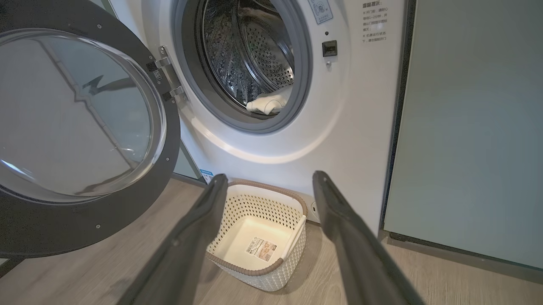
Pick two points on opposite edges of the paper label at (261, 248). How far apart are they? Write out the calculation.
Physical size ≈ 7.1 cm
Endpoints: (250, 243), (272, 254)
Apparent size = √((272 - 250)² + (254 - 243)²) = 25 px
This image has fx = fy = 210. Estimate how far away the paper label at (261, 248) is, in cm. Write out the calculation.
Depth = focal length · physical size / apparent size = 210 · 7.1 / 25 = 59.6 cm
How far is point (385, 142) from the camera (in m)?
0.328
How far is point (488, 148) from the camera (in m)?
0.260
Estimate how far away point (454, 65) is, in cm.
22.8
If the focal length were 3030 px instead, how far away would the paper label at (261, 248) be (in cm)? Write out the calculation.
Depth = focal length · physical size / apparent size = 3030 · 7.1 / 25 = 860.5 cm
